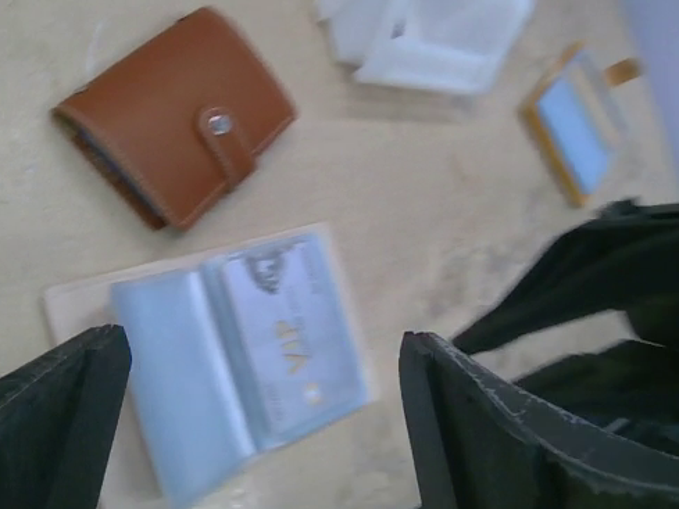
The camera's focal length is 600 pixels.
camera depth of the spot at <124, 86> (centimeters) ... 26.1
the spot at <379, 53> range from camera (centimeters) ... 34.1
the spot at <167, 54> z distance from camera (centimeters) ... 27.8
the spot at <297, 0>/the spot at <79, 136> closer to camera ... spot at <79, 136>
further back: the spot at <443, 350> or the spot at <139, 298> ... spot at <139, 298>
